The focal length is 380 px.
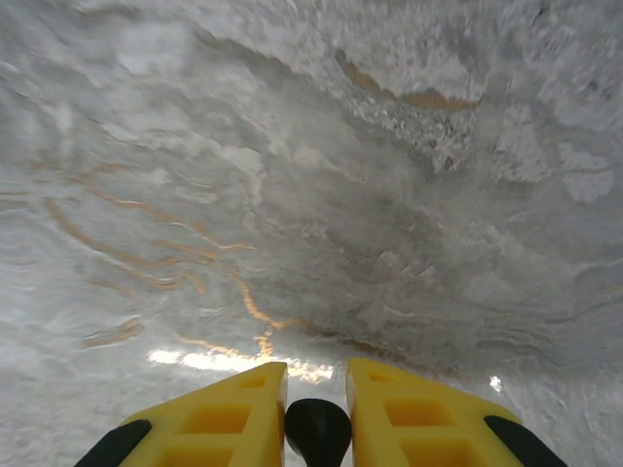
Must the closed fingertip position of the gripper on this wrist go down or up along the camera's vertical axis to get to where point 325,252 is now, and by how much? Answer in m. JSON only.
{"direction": "up", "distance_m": 0.030}

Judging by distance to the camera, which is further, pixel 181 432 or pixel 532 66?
pixel 532 66

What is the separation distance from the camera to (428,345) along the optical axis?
110 millimetres

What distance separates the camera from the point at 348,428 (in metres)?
0.09

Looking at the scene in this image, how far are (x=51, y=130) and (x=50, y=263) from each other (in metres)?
0.04

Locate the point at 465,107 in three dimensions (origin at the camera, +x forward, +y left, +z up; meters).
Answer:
(0.100, -0.040, 0.033)

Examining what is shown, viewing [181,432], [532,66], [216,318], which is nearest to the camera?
[181,432]

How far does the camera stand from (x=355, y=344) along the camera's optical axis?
114 mm

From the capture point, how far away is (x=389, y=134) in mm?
104

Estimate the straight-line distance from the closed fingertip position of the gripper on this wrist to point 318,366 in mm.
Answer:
24

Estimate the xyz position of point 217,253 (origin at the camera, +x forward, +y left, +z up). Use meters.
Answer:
(0.117, 0.029, -0.006)

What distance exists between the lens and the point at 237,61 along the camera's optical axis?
108 mm

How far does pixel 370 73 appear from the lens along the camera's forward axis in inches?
4.03

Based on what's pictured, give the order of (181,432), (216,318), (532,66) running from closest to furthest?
(181,432)
(532,66)
(216,318)

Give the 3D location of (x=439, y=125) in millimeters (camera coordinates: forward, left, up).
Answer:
(101, -34, 29)

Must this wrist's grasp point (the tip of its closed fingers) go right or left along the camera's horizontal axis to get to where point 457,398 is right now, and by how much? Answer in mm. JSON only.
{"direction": "right", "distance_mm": 25}

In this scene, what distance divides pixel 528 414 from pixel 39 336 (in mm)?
161

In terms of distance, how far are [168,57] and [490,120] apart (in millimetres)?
92

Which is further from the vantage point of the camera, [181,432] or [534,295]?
[534,295]

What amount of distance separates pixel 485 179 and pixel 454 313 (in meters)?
0.04

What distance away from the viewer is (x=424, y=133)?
102mm

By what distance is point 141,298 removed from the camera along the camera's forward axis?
0.405 feet

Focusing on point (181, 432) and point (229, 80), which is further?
point (229, 80)

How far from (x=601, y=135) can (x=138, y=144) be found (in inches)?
5.06

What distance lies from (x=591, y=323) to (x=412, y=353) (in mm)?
49

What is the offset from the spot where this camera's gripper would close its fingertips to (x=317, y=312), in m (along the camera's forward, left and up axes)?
(0.021, 0.000, 0.012)

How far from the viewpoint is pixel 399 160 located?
104 mm
